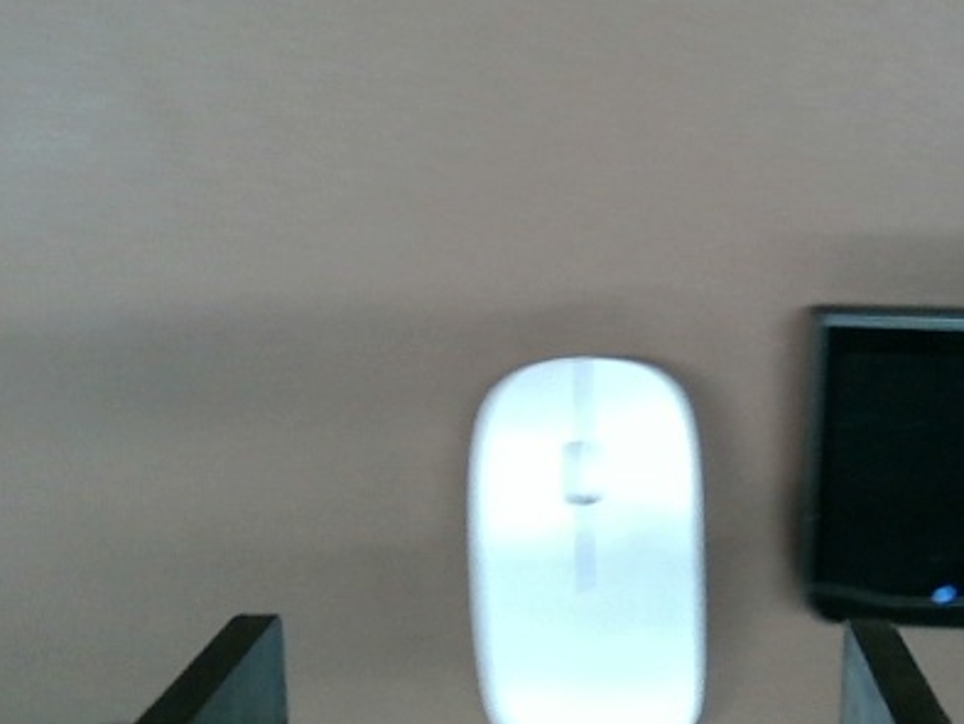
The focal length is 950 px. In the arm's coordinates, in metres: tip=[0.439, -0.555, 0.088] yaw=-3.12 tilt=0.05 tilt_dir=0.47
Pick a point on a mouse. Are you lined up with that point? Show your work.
Mouse: pixel (585, 462)
Going straight down, the gripper lands at: (595, 536)
Gap right in the picture ~ -0.003 m
Gap up in the picture ~ 0.018 m
Picture right, in the arm's axes = (cos(yaw), sin(yaw)) = (cos(-3.12), sin(-3.12)) = (-1.000, -0.022)
Picture up, in the arm's axes = (-sin(yaw), cos(yaw)) = (0.022, -1.000)
Move = gap right * picture right + gap up * picture up = -0.003 * (-1.000, -0.022) + 0.018 * (0.022, -1.000) = (0.003, -0.018) m
Goal = tip + move = (0.439, -0.555) + (0.003, -0.018) = (0.442, -0.573) m
Length of the move = sqrt(0.003**2 + (-0.018)**2) = 0.018 m
Lined up (within 0.02 m)? 0.018 < 0.02, so yes
